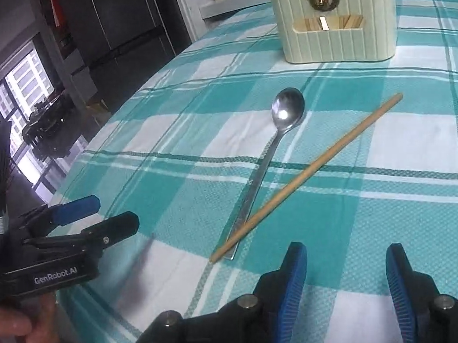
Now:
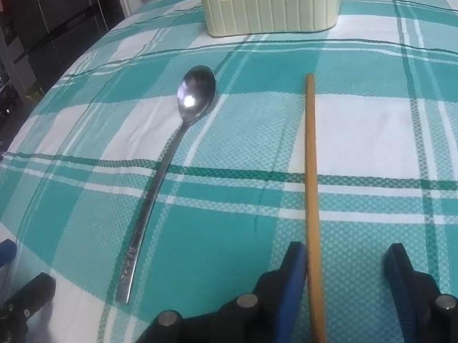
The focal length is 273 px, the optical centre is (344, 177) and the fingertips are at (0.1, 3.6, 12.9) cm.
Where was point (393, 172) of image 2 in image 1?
[442, 168]
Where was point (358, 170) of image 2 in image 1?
[416, 166]
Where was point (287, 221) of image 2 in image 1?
[366, 199]
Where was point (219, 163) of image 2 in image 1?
[312, 160]
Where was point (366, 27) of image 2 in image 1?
[420, 56]
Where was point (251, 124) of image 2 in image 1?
[335, 133]
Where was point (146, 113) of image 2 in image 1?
[242, 123]
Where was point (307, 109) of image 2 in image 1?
[377, 123]
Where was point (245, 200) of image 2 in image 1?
[334, 185]
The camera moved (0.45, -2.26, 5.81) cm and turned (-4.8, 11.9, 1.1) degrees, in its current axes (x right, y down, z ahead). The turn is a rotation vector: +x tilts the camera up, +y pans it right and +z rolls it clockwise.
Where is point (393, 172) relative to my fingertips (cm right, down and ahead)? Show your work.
Match in image 1: (442, 168)
Lens distortion: small
Corrected for the turn = (442, 168) rotated by (4.8, -11.9, -1.1) degrees = (382, 145)
Parallax in y = 145 - 172 = -27 px
Pixels from centre = 145 - 177 = -32 px
Depth = (focal length × move down - pixels from centre × move ahead) / parallax = (273 × (-2.26) - (-32) × 5.81) / (-27) = (-616.98 - (-185.92)) / (-27) = -431.06 / (-27) = 16.0 cm
Right of the camera = (x - centre x) × depth / focal length = (393 - 344) × 16.0 / 273 = 2.9 cm
Down from the camera = (y - centre y) × depth / focal length = (172 - 177) × 16.0 / 273 = -0.3 cm
Offset = (right, down, depth) - fingertips = (2.9, -0.3, 16.0) - (0.1, 3.6, 12.9) = (2.8, -3.9, 3.1) cm
Is that point where the fingertips would close? no
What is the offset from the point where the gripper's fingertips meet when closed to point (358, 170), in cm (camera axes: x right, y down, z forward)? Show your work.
Match in image 1: (416, 166)
Lens distortion: small
Corrected for the turn = (416, 166) rotated by (4.8, -11.9, -1.1) degrees = (358, 143)
Parallax in y = 143 - 170 = -27 px
Pixels from centre = 143 - 177 = -34 px
Depth = (focal length × move down - pixels from centre × move ahead) / parallax = (273 × (-2.26) - (-34) × 5.81) / (-27) = (-616.98 - (-197.54)) / (-27) = -419.44 / (-27) = 15.5 cm
Right of the camera = (x - centre x) × depth / focal length = (358 - 344) × 15.5 / 273 = 0.8 cm
Down from the camera = (y - centre y) × depth / focal length = (170 - 177) × 15.5 / 273 = -0.4 cm
Offset = (right, down, depth) - fingertips = (0.8, -0.4, 15.5) - (0.1, 3.6, 12.9) = (0.7, -4.0, 2.6) cm
Is that point where the fingertips would close? no
